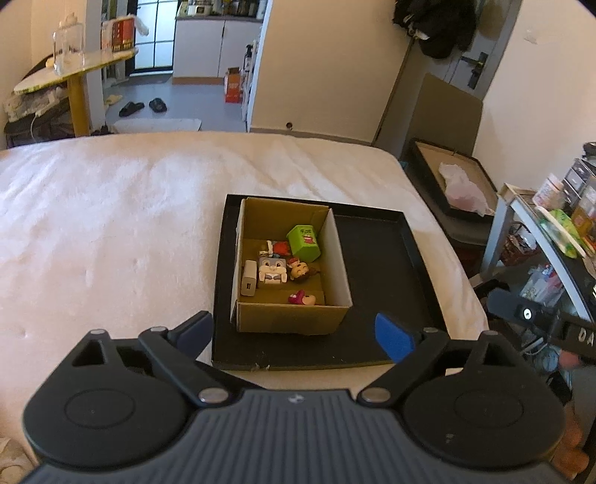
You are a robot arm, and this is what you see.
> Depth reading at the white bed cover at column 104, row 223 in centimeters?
46.2
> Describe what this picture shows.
A gripper is held over a bed with a pale cover, where an open cardboard box of small toys sits on a black tray.
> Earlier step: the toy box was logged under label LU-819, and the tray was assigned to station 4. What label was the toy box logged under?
LU-819
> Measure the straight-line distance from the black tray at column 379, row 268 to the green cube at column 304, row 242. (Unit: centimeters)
17.3
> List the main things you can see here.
Bed, black tray, cardboard box, small toys, slippers, side shelf, gripper
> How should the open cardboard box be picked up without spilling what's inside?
Grip a side wall gently and keep it level
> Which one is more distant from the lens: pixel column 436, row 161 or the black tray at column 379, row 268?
pixel column 436, row 161
